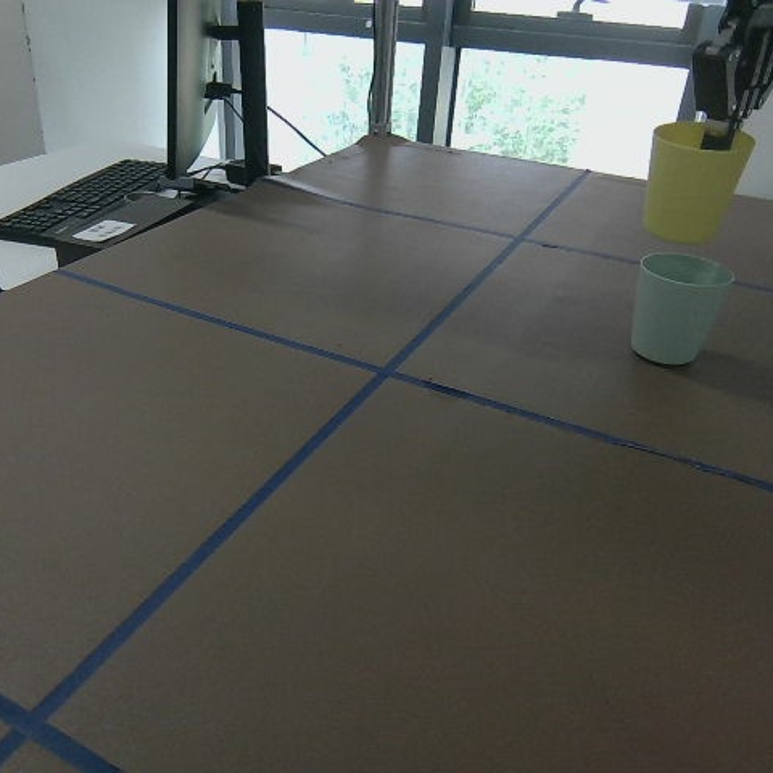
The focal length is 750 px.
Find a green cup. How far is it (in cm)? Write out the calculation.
Location: (678, 306)
Edges: (663, 364), (690, 254)
Span in pixels = √((690 − 663)² + (364 − 254)²) = 113 px
Real span ≈ 10.6 cm
Distance = focal length × real span ÷ span in pixels = 750 × 10.6 ÷ 113 = 70.4 cm
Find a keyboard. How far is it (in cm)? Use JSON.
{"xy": [86, 202], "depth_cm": 120.9}
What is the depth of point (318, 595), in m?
0.430
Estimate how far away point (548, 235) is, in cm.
96.2
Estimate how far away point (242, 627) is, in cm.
40.9
